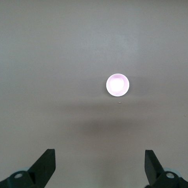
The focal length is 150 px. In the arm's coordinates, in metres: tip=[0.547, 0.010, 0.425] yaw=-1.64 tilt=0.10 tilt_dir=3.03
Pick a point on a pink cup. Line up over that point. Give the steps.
Pink cup: pixel (118, 84)
Where the gripper would land: (108, 91)
Error right in the image ≈ 0.037 m
Error up in the image ≈ 0.024 m
Image right, in the arm's axes = (cos(yaw), sin(yaw)) = (cos(-1.64), sin(-1.64)) = (-0.069, -0.998)
Image up, in the arm's axes = (-sin(yaw), cos(yaw)) = (0.998, -0.069)
Move = error right × image right + error up × image up = 0.037 × (-0.069, -0.998) + 0.024 × (0.998, -0.069) = (0.021, -0.039) m
Target = tip + move = (0.547, 0.010) + (0.021, -0.039) = (0.568, -0.029) m
Distance to move = √(0.021² + (-0.039)²) = 0.044 m
Already lined up (within 0.02 m)? 0.044 ≥ 0.02, so no
